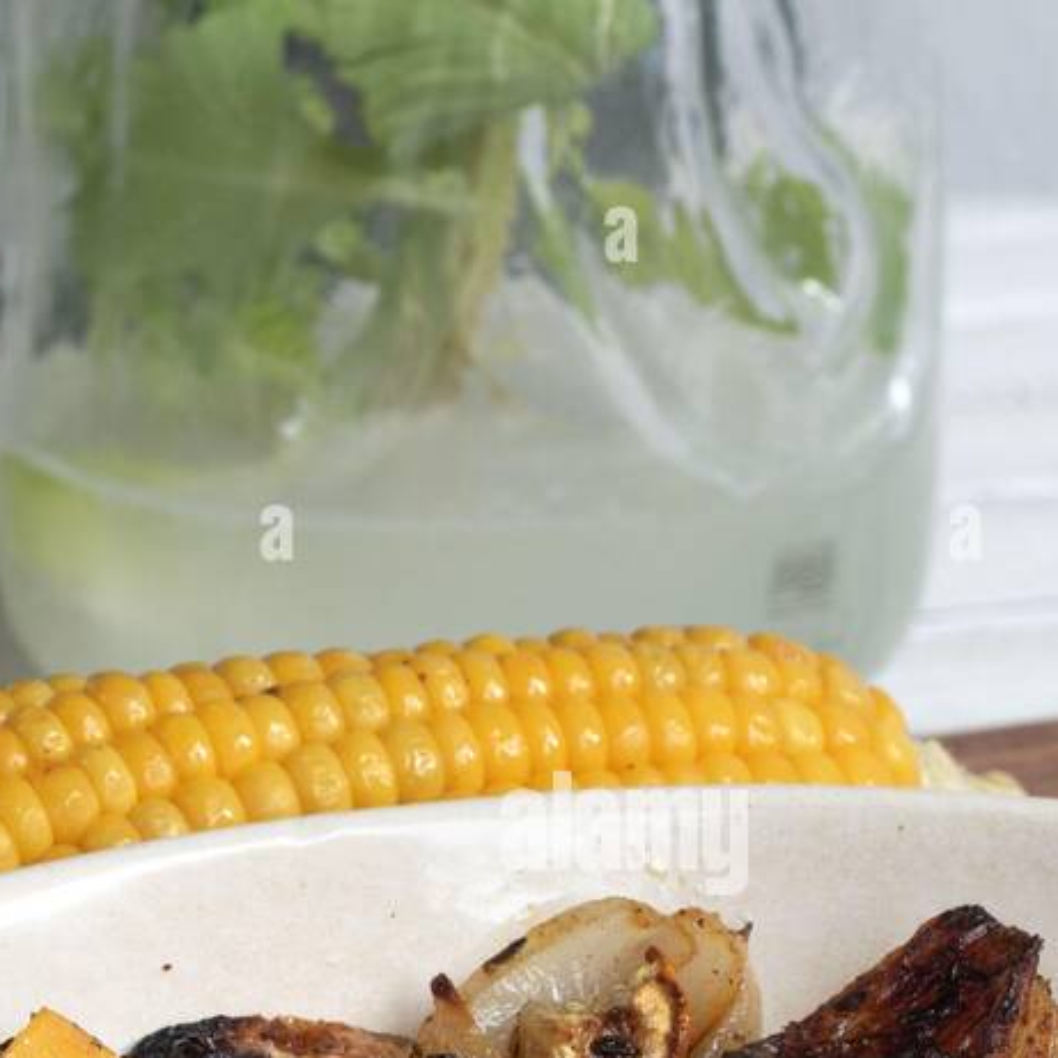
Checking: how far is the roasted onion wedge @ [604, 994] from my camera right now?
63.7 centimeters
